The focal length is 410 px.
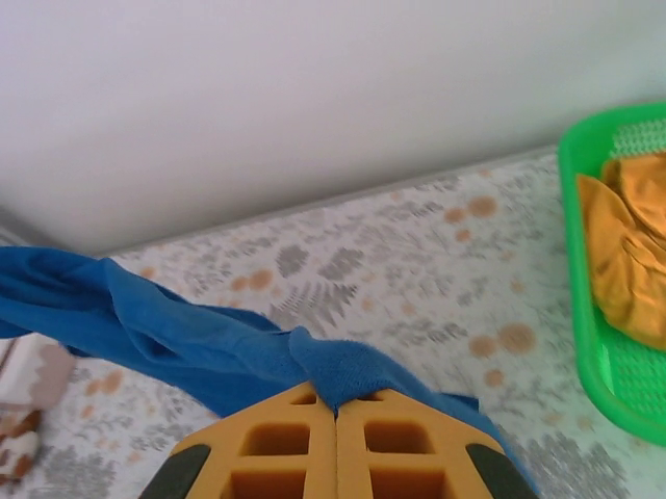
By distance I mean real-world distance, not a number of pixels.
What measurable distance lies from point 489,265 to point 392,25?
1.064 feet

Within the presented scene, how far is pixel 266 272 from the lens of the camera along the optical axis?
672 millimetres

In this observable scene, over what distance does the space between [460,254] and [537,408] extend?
214mm

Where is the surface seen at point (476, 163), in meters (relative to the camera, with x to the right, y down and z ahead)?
(0.230, -0.137, 0.661)

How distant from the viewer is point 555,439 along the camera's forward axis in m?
0.410

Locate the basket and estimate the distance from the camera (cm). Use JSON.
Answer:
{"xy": [583, 301], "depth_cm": 38.1}

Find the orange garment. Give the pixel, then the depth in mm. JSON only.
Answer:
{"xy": [624, 251], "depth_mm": 434}

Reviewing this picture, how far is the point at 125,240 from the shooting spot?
882 mm

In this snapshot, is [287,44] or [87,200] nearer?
[287,44]

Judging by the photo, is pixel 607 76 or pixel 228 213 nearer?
pixel 607 76

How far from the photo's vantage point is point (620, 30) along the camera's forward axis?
48.5 cm

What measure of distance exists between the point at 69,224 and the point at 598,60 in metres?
0.962

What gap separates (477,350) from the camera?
0.485 meters

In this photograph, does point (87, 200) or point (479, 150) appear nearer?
point (479, 150)

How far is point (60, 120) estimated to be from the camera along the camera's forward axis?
0.623 m

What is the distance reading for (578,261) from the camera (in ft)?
1.325

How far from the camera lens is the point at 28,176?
731 millimetres

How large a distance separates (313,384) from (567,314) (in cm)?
47.7

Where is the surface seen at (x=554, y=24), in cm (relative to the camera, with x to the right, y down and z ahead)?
(26.1, -26.6, 48.1)
